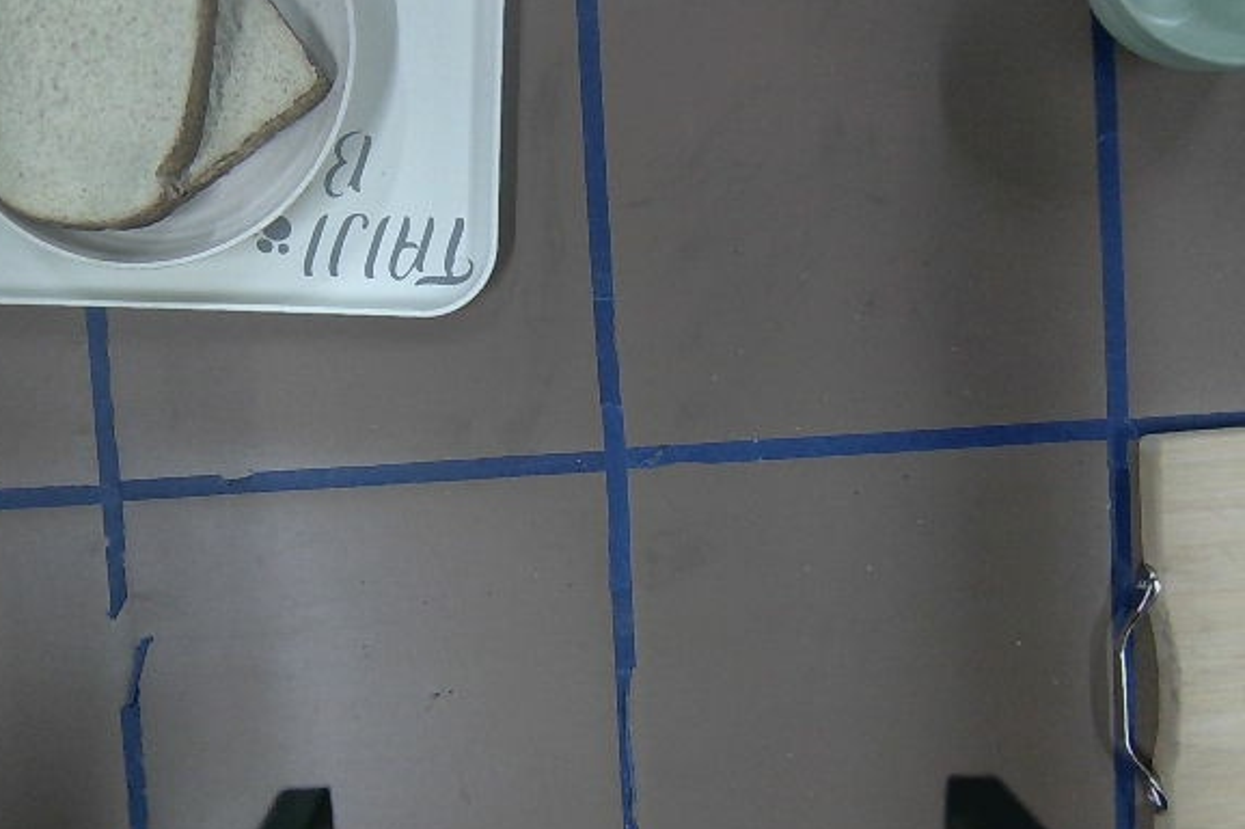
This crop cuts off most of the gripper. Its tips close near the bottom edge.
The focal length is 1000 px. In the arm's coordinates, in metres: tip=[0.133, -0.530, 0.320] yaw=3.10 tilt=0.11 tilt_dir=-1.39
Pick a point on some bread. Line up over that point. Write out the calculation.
Bread: at (87, 16)
Going straight down, the gripper lands at: (604, 564)
Error right in the picture ≈ -0.217 m
Error up in the picture ≈ 0.244 m
Picture right, in the arm's axes = (cos(yaw), sin(yaw)) = (cos(3.10), sin(3.10)) = (-0.999, 0.042)
Picture up, in the arm's axes = (-sin(yaw), cos(yaw)) = (-0.042, -0.999)
Move = error right * picture right + error up * picture up = -0.217 * (-0.999, 0.042) + 0.244 * (-0.042, -0.999) = (0.207, -0.253) m
Target = tip + move = (0.133, -0.530) + (0.207, -0.253) = (0.340, -0.783) m
Distance to move = sqrt(0.207^2 + (-0.253)^2) = 0.327 m
Lined up before the move (within 0.02 m)? 0.327 >= 0.02, so no
